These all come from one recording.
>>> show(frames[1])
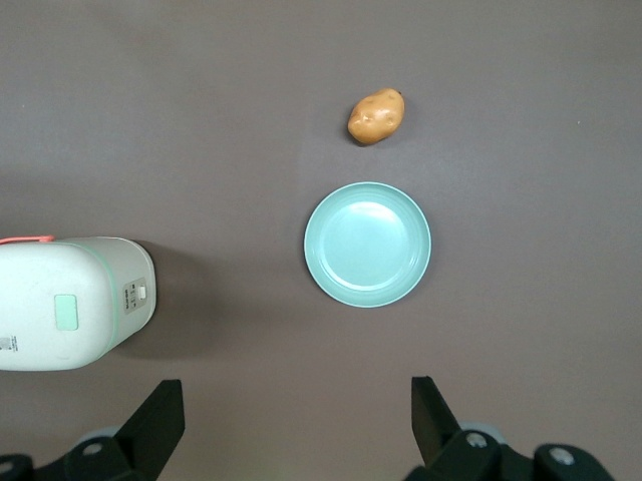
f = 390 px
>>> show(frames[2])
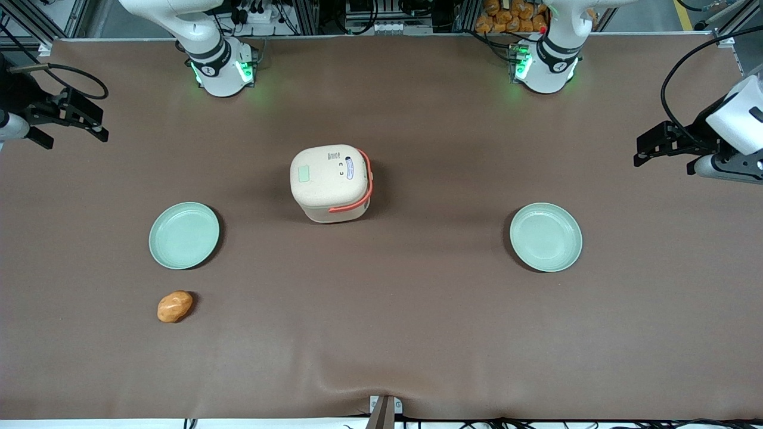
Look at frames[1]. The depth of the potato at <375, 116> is 56.0cm.
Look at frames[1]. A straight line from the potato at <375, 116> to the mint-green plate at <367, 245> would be 19.7cm long.
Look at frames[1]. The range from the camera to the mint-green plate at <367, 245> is 62.2cm.
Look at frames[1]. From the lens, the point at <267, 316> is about 64.4cm away.
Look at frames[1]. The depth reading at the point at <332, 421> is 65.9cm.
